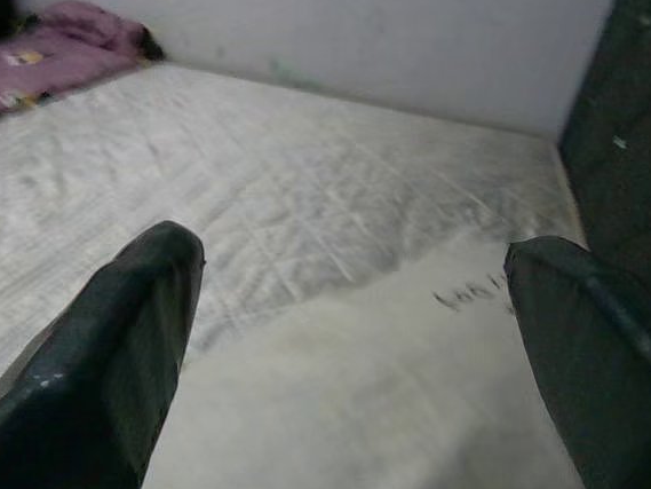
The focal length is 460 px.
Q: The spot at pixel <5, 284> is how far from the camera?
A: 62.9 centimeters.
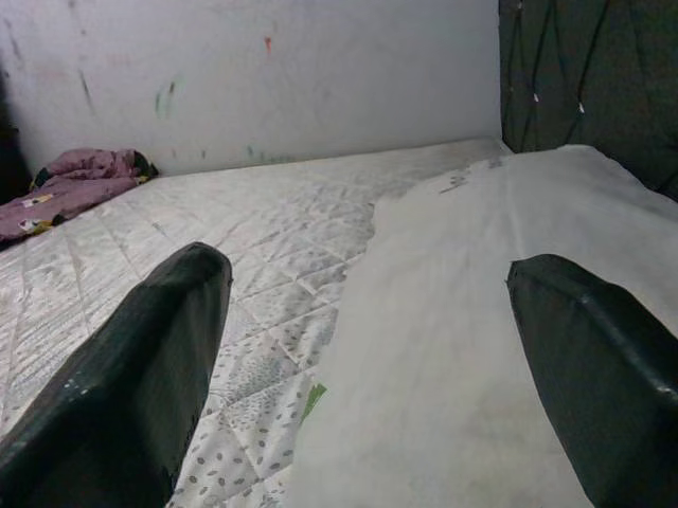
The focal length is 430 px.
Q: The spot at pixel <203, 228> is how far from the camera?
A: 97.0 centimeters.
